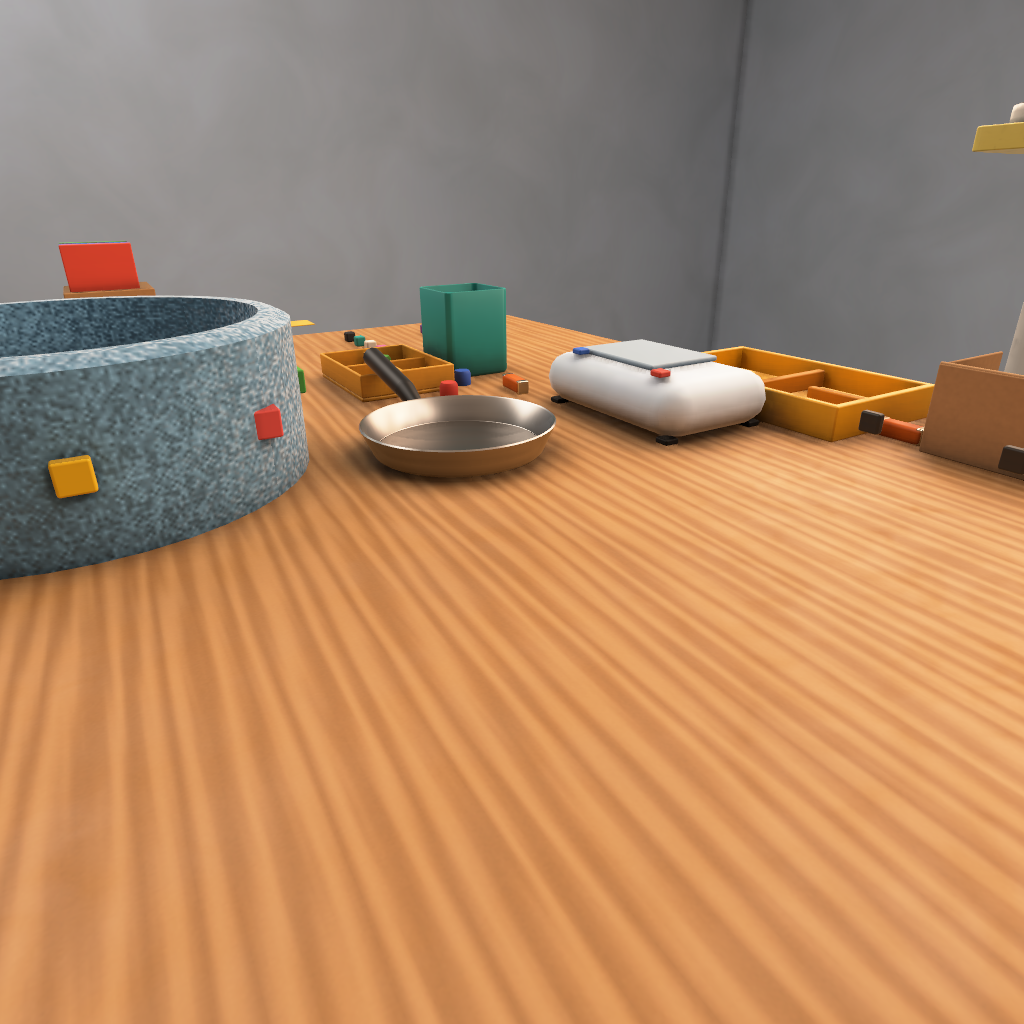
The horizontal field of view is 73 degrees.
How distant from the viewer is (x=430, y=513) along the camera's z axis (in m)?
0.512

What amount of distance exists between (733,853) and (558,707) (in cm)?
9.6

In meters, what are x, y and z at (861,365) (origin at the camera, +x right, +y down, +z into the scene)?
(1.475, -0.618, 2.912)

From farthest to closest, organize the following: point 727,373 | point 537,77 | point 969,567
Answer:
1. point 537,77
2. point 727,373
3. point 969,567

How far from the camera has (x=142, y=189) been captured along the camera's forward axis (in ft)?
6.993

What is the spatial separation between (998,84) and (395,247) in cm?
211.4

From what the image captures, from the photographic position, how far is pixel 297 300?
97.48 inches

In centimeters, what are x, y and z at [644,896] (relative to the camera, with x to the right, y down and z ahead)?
(4.4, 12.6, 22.7)

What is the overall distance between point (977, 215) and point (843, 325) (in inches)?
24.28

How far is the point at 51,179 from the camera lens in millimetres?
2012

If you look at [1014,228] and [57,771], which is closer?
[57,771]

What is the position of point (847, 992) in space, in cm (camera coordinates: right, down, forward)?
(9.7, 13.8, 19.9)

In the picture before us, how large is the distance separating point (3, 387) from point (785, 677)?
0.447 m

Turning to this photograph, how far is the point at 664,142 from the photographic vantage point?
3.032m

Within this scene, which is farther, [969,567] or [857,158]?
[857,158]

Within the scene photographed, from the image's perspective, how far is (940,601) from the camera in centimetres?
39.2

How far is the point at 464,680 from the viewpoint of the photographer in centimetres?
33.1

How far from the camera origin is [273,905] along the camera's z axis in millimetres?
225

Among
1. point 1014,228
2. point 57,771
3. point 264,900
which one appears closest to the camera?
point 264,900

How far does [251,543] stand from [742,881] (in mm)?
363

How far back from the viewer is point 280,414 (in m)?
0.516

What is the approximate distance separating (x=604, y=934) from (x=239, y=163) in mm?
2554

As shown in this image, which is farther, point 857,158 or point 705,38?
point 705,38
